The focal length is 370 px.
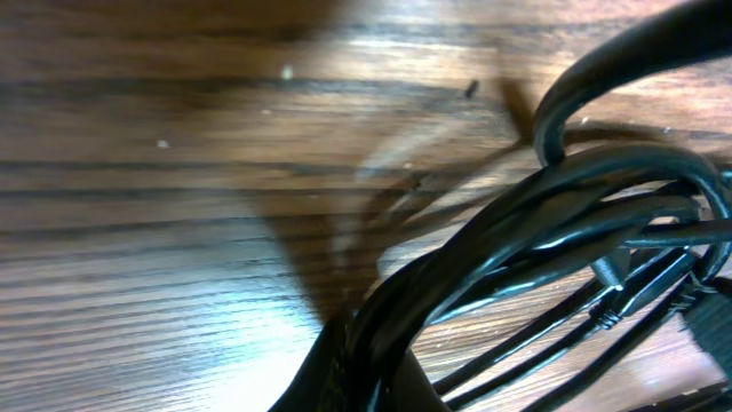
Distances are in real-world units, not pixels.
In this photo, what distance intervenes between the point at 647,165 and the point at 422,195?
0.046 metres

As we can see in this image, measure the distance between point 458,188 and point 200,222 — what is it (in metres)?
0.047

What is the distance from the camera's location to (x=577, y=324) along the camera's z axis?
0.137 metres

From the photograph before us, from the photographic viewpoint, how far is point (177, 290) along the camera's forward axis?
71 mm

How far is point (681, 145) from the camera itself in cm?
8.0

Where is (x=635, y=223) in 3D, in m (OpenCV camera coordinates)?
(0.056, 0.003, 0.077)

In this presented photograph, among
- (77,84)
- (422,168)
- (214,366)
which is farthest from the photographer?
(214,366)

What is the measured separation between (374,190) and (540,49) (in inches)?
1.35

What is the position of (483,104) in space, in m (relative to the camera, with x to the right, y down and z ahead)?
(0.019, -0.017, 0.060)

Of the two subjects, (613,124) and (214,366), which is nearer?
(613,124)

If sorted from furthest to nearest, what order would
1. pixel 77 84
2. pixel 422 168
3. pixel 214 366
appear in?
1. pixel 214 366
2. pixel 422 168
3. pixel 77 84

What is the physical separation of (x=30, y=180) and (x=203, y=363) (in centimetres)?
6.1

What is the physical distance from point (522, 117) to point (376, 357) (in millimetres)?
55

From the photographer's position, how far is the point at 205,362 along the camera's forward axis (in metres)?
0.092

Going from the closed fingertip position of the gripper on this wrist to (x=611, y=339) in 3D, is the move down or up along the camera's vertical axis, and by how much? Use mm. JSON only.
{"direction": "down", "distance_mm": 24}

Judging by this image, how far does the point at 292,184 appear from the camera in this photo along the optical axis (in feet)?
0.201

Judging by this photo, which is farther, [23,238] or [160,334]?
[160,334]

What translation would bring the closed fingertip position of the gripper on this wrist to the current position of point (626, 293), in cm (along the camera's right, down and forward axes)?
(8.7, -0.5, 2.7)

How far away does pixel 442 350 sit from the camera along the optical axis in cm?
12.5

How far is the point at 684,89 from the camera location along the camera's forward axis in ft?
0.225

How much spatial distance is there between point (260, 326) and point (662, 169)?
0.095 meters

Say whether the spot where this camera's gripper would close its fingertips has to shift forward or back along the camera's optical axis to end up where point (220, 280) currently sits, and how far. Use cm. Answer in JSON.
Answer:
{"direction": "back", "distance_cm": 2.2}

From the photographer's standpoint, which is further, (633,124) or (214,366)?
(214,366)

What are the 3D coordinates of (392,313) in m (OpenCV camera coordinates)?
(0.005, 0.023, 0.080)

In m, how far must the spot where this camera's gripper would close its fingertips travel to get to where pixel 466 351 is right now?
0.054

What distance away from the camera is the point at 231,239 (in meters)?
0.066

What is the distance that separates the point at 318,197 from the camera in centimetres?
6.5
